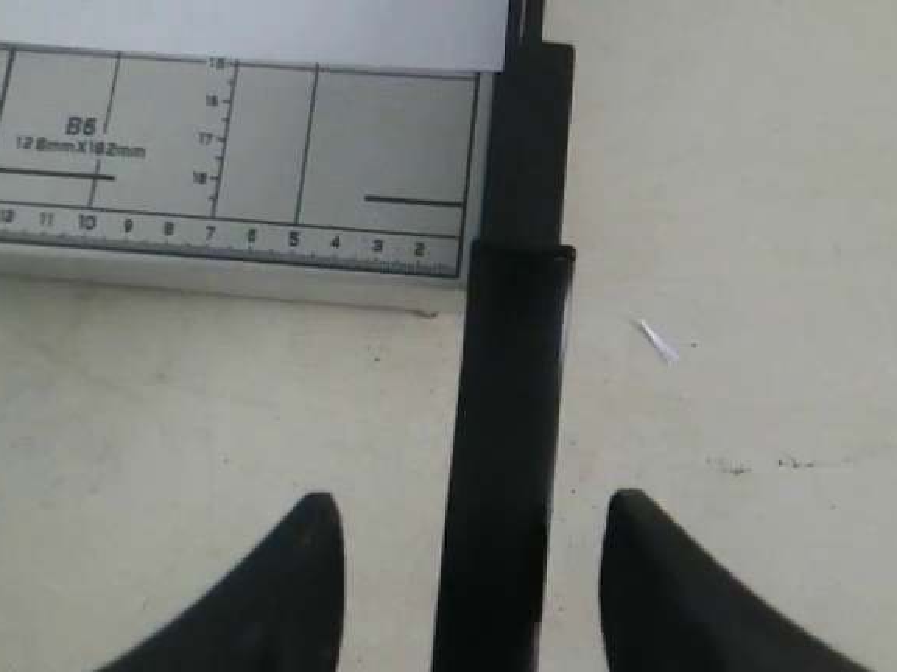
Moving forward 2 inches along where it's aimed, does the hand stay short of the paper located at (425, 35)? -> yes
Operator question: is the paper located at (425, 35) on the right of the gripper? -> no
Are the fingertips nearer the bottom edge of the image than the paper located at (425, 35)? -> yes
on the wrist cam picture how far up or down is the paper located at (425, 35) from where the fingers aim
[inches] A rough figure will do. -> up 3 inches
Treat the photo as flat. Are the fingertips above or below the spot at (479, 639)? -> above
